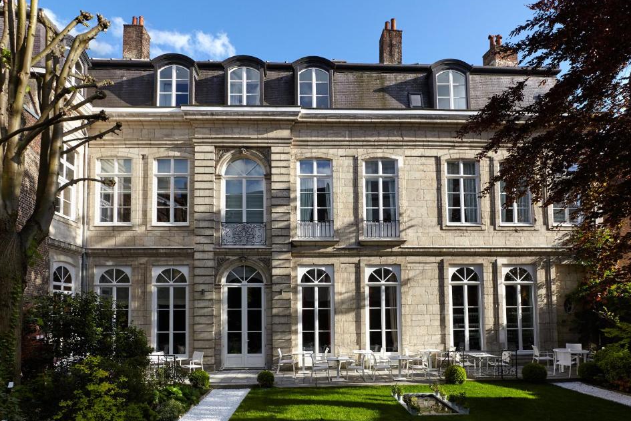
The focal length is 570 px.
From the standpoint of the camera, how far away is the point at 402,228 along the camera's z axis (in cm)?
1541

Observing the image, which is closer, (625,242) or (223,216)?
(625,242)

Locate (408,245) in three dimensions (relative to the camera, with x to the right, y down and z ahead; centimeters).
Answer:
(249, 94, 1538)

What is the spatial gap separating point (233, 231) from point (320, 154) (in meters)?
3.14

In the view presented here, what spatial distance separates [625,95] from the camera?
22.0 ft

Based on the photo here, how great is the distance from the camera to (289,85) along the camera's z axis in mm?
15867

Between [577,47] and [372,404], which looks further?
[372,404]

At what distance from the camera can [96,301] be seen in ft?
33.5

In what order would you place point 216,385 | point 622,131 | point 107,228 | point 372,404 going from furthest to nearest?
point 107,228
point 216,385
point 372,404
point 622,131

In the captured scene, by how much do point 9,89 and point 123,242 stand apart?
22.6 ft

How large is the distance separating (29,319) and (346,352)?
7.91m

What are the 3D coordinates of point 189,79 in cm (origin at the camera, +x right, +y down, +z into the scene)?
(-340, -356, 1547)

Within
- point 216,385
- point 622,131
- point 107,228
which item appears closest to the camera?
point 622,131

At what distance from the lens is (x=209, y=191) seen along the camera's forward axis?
1490 cm

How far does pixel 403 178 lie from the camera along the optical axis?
15596mm

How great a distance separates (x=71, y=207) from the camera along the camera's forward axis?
46.6ft

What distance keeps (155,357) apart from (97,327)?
3719mm

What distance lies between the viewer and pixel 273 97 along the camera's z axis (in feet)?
51.6

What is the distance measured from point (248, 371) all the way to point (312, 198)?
188 inches

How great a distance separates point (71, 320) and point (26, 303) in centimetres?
185

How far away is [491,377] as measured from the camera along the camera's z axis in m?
13.0

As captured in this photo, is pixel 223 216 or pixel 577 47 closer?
pixel 577 47

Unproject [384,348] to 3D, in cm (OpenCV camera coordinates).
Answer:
(181, 360, 1495)
